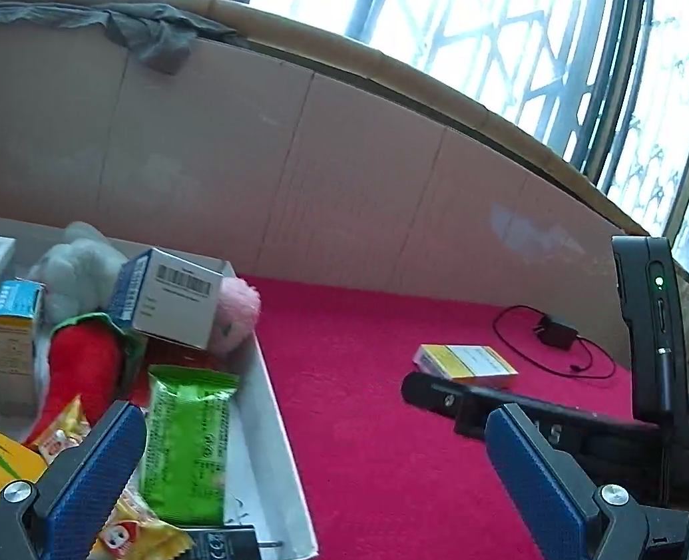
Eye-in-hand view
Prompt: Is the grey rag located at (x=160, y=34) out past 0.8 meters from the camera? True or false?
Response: False.

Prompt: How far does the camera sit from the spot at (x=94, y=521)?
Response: ~7 centimeters.

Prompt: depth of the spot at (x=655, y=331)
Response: ~12 centimeters.

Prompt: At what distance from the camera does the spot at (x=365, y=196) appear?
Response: ~51 centimeters.

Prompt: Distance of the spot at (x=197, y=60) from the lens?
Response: ~36 centimeters.

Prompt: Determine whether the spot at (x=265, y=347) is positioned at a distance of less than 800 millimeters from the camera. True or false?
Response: True.

